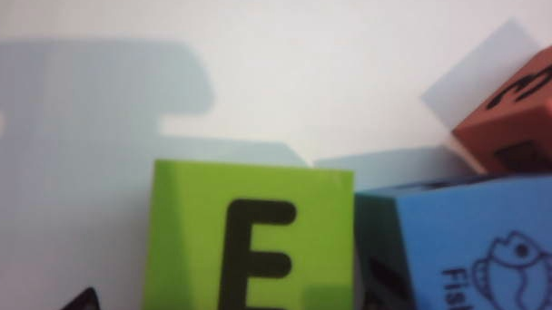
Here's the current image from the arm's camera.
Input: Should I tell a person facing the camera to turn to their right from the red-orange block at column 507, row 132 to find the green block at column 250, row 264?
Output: yes
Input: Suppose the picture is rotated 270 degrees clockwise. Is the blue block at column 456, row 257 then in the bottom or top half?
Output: top
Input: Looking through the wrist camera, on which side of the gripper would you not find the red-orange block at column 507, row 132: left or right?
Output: left
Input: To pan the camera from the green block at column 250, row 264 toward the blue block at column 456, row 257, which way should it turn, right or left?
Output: right
